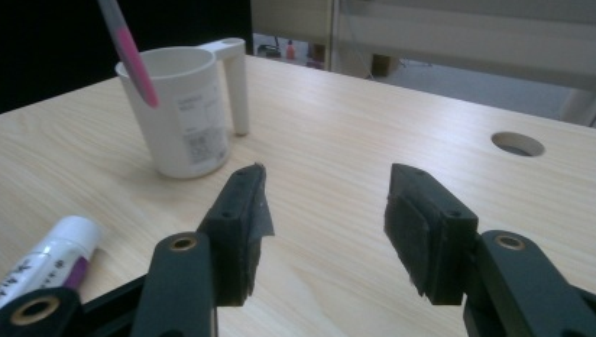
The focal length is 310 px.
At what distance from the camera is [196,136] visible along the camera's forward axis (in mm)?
255

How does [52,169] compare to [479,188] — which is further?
[52,169]

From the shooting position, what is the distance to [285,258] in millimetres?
213

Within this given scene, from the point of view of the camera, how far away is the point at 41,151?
0.312 m

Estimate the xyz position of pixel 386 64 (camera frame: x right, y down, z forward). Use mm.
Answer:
(594, -696, 2090)

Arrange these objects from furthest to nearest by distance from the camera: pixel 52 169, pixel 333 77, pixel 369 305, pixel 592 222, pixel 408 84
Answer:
pixel 408 84 > pixel 333 77 > pixel 52 169 > pixel 592 222 > pixel 369 305

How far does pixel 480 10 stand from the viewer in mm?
1250

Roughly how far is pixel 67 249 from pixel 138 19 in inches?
30.05

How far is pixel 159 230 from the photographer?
232 millimetres

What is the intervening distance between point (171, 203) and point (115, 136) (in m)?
0.138

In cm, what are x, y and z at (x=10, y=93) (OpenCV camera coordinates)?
(-57.7, -15.1, 62.7)

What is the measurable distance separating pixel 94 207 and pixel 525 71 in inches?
61.34

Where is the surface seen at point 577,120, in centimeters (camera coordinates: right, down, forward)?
(118.6, -20.2, 131.9)

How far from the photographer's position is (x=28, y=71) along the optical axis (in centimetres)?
63.5

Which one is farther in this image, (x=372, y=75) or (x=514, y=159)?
(x=372, y=75)

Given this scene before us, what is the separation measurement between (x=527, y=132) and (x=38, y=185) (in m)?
0.491

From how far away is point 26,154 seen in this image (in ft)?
1.014

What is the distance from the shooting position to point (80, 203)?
255 millimetres

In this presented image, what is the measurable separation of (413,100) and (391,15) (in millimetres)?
1261

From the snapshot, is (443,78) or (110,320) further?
(443,78)

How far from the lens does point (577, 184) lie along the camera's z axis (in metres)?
0.271

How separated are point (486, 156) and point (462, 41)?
128.6 cm

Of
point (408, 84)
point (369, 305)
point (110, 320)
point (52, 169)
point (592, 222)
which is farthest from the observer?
point (408, 84)
